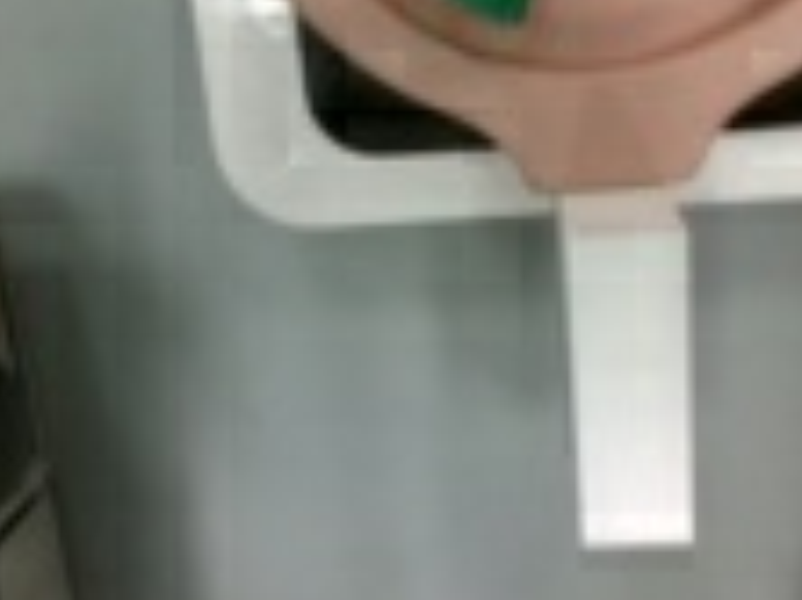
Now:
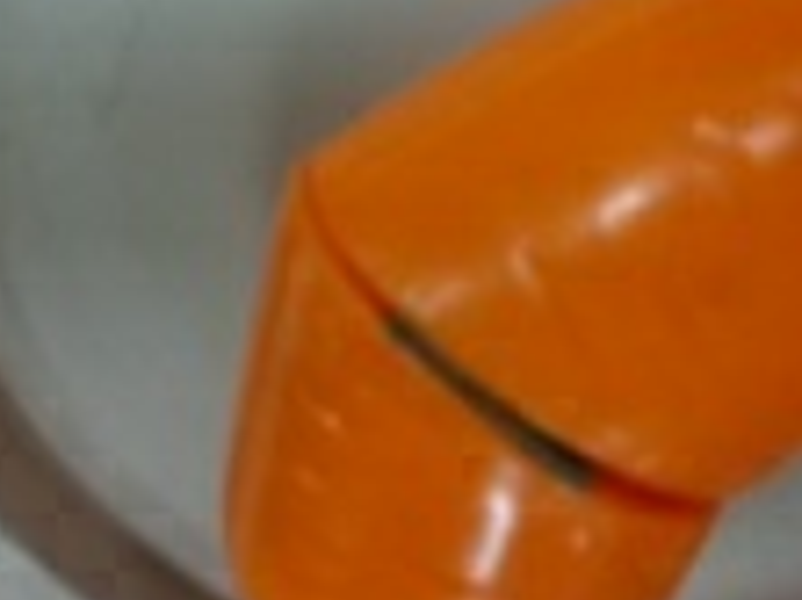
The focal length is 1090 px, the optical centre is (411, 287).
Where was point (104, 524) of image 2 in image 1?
out of view
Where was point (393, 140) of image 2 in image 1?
out of view
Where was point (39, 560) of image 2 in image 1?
out of view
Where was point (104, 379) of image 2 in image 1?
out of view
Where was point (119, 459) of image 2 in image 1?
out of view
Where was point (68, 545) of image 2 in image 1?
out of view
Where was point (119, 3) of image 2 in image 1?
out of view
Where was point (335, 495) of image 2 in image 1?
out of view
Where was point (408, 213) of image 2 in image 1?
out of view
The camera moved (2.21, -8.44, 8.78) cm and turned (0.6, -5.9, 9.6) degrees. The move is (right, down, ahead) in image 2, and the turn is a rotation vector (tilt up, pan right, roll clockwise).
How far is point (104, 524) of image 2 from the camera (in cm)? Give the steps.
In image 1: out of view, so can't triangulate
Depth ≈ 10.6 cm
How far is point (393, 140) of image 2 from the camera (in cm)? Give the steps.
In image 1: out of view, so can't triangulate
Depth ≈ 6.2 cm
